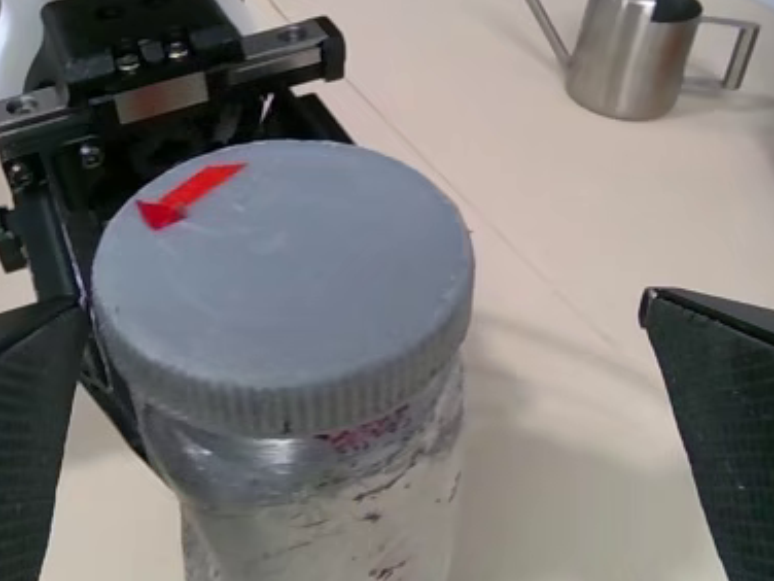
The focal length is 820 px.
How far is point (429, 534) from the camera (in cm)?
11.9
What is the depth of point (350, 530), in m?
0.105
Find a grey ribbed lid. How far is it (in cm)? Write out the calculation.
Position in the image: (289, 277)
Endpoints: (93, 289), (472, 289)
Size in the image = 472 - 93 = 379 px
Real size ~ 4.5 cm
Depth = focal length * real size / size in the image = 820 * 4.5 / 379 = 9.7 cm
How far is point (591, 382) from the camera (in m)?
0.358
